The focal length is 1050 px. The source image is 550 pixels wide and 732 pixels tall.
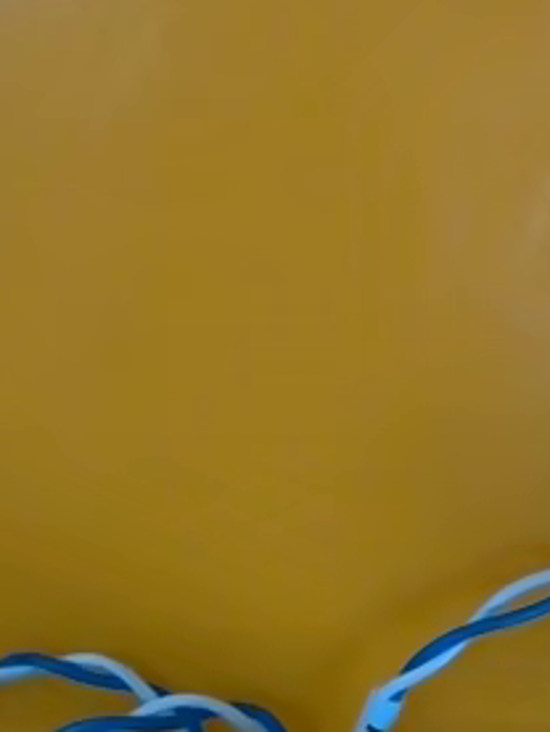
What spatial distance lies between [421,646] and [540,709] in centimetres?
1.3

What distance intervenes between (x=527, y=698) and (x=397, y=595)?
16 millimetres

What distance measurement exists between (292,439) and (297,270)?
14 mm

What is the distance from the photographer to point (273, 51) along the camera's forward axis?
0.084m

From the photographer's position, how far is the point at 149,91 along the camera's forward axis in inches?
3.31

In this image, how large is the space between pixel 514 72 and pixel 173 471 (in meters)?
0.042

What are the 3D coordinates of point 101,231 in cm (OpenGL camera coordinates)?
(-1.4, 1.1, -8.6)

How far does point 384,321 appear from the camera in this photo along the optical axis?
0.285 feet

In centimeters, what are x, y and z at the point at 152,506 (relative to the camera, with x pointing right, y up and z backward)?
(-1.1, -1.2, -9.0)

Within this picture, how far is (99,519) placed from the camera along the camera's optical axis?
90mm

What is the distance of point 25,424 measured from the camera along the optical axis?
0.089 m

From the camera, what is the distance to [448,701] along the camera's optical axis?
9.3 cm

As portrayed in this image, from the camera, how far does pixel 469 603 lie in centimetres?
9.1

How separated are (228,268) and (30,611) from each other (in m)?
0.035

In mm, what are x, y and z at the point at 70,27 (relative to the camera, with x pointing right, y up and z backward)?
(-16, 26, -83)

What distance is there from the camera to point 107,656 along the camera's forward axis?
0.301ft

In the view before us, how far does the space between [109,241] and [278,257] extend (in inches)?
0.54

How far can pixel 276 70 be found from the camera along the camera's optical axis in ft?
0.275
